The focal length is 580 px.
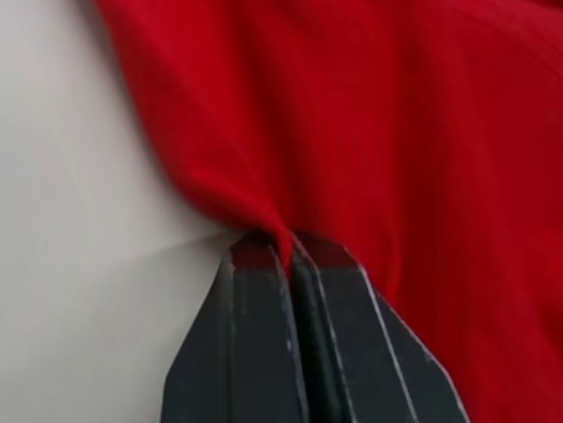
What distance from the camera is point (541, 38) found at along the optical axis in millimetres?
155

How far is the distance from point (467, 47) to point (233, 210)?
0.261 ft

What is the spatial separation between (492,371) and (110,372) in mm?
59

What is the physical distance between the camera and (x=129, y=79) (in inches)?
3.92

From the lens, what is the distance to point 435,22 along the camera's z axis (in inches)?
4.97

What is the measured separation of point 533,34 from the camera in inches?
6.05

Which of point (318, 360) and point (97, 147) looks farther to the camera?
point (97, 147)

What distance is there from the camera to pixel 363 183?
0.10 meters

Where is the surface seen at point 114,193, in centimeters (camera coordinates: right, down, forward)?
(-2.8, -0.3, 9.5)

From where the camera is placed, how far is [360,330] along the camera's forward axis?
6.6cm

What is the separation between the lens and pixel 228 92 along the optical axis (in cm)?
10.5

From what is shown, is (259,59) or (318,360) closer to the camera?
(318,360)

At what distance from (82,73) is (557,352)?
98 millimetres

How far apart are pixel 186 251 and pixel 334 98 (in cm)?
4.0

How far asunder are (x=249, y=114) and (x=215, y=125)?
0.01m

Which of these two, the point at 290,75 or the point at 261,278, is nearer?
the point at 261,278

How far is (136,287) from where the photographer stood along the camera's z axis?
9.0 cm

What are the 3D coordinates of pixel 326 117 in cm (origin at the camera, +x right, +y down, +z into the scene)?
(0.8, -1.7, 10.7)

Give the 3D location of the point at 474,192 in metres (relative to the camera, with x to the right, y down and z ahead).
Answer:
(0.035, -0.004, 0.110)

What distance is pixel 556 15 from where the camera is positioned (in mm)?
166

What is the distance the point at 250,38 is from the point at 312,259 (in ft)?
0.17
